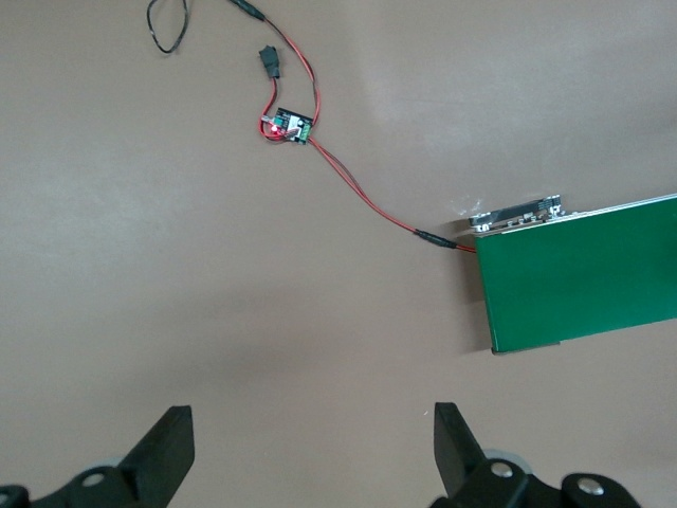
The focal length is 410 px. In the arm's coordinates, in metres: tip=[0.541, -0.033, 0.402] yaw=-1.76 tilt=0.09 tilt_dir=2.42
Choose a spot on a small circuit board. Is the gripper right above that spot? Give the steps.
Small circuit board: at (290, 122)
Going straight down, the gripper lands at: (347, 255)
Offset right in the picture: about -0.071 m
Offset up in the picture: about 0.179 m
Picture right, in the arm's axes = (cos(yaw), sin(yaw)) = (cos(-1.76), sin(-1.76)) = (-0.188, -0.982)
Picture up, in the arm's axes = (-sin(yaw), cos(yaw)) = (0.982, -0.188)
Move = offset right * picture right + offset up * picture up = -0.071 * (-0.188, -0.982) + 0.179 * (0.982, -0.188) = (0.189, 0.036) m
New position = tip + move = (0.541, -0.033) + (0.189, 0.036) = (0.730, 0.003) m
Length of the move = sqrt(0.189^2 + 0.036^2) = 0.192 m
Lined up (within 0.02 m)? 0.192 >= 0.02, so no
